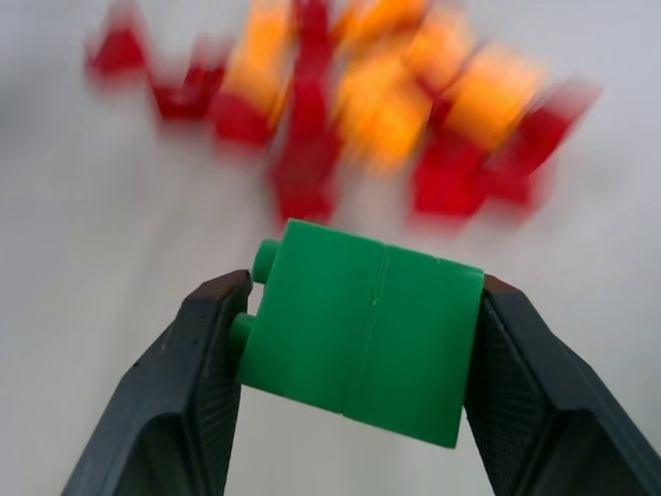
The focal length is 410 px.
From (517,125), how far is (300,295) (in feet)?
0.608

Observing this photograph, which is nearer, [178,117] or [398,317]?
[398,317]

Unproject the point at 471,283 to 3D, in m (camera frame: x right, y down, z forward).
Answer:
(0.028, 0.007, 0.079)

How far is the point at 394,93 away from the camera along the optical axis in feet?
0.731

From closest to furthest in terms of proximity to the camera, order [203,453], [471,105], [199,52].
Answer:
[203,453], [471,105], [199,52]

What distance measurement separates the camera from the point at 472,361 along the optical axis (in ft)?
0.267

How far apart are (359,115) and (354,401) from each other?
7.10 inches

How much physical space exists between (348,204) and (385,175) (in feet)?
0.089

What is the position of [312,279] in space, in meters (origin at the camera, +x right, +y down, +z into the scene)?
(-0.003, 0.007, 0.081)

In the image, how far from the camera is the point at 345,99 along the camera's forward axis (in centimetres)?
22.5

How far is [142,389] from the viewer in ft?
0.200

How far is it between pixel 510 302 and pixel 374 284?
26 mm

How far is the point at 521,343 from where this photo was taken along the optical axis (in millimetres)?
66

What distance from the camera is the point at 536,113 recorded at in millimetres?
217

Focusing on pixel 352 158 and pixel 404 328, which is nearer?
pixel 404 328

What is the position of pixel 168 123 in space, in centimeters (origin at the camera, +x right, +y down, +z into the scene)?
(-8.7, -6.9, 22.7)

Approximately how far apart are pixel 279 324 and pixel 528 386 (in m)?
0.043

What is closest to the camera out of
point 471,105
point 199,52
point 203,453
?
point 203,453

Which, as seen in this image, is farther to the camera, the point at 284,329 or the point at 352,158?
the point at 352,158

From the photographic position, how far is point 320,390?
74mm

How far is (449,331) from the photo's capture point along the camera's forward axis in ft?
0.250

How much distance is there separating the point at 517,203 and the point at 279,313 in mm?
162

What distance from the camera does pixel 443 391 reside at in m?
0.073
